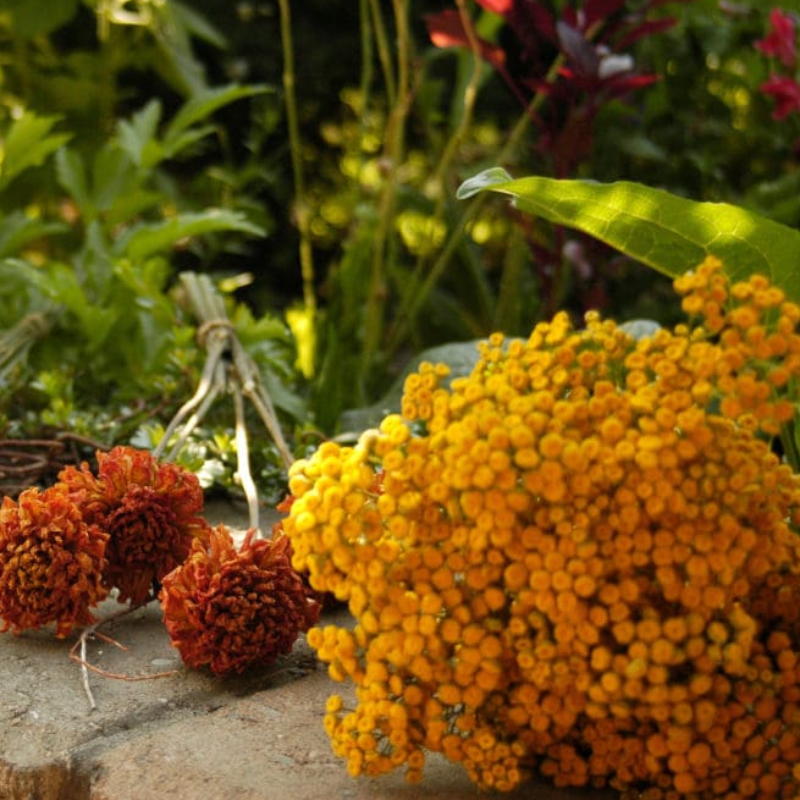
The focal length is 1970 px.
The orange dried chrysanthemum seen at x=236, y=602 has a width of 0.059 meters.
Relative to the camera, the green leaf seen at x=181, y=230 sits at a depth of 1.095 meters.
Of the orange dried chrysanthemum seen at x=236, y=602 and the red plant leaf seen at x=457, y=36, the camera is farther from the red plant leaf.
